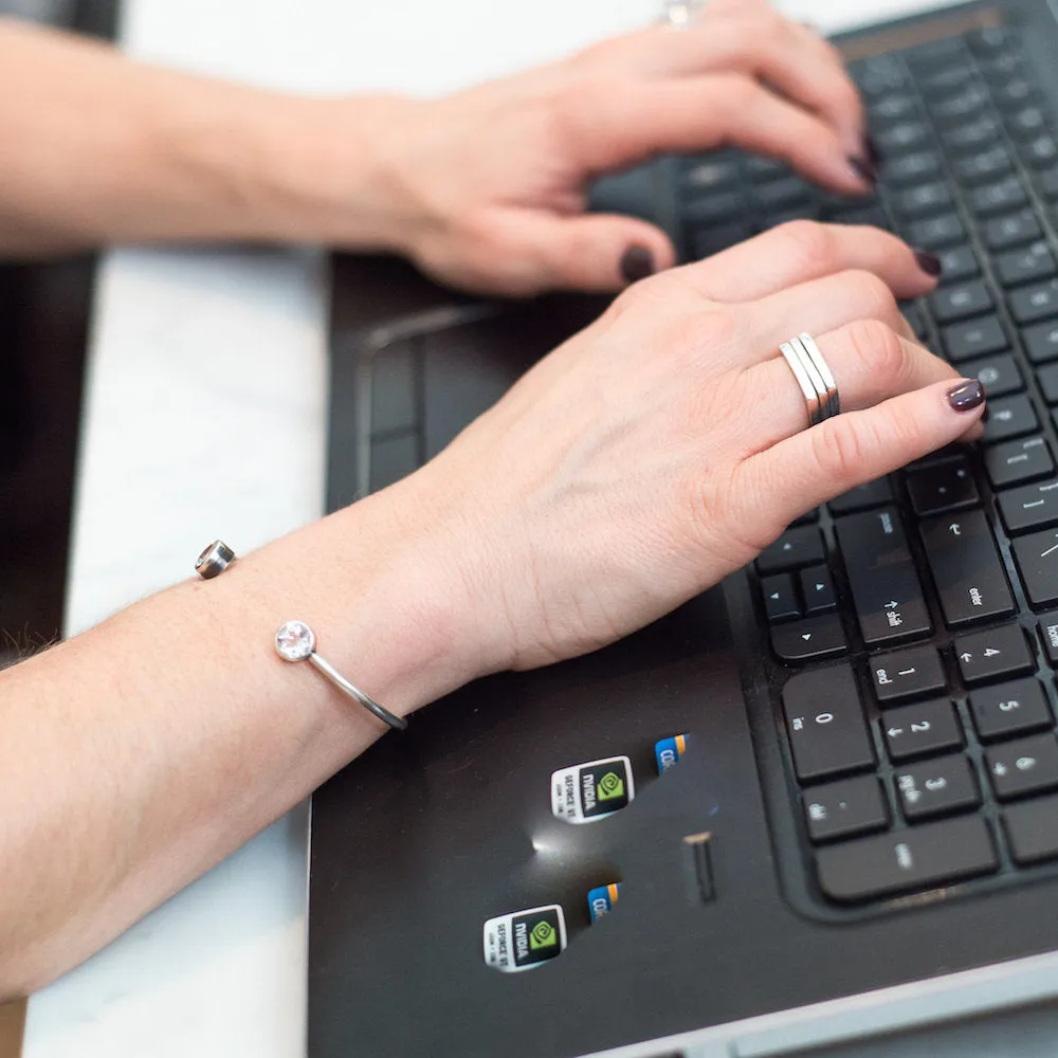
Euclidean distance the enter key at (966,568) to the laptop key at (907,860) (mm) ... 65
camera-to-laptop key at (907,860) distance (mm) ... 336
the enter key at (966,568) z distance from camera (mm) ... 366
